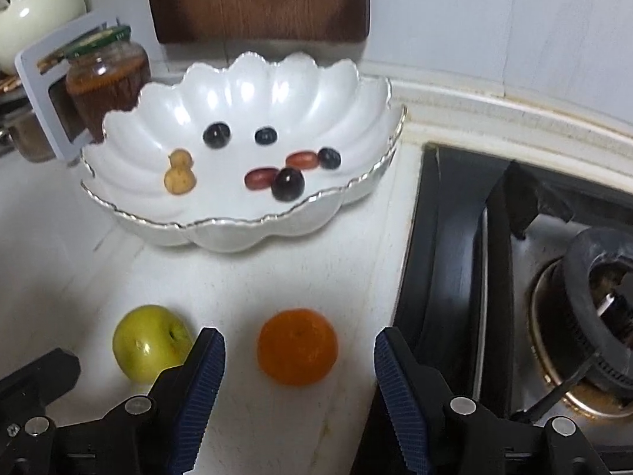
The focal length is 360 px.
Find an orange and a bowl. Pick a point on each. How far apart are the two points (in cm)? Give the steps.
Orange: pixel (297, 346), depth ≈ 18.3 cm
Bowl: pixel (353, 92), depth ≈ 34.6 cm
Difference across the image ≈ 21.2 cm
Depth difference = 34.6 − 18.3 = 16.3 cm
Distance = √(difference across the image² + depth difference²) = √(21.2² + 16.3²) = 26.7 cm
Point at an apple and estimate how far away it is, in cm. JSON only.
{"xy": [150, 342], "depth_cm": 18.0}
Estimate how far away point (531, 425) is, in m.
0.07
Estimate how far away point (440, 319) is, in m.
0.22
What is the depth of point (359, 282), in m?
0.25
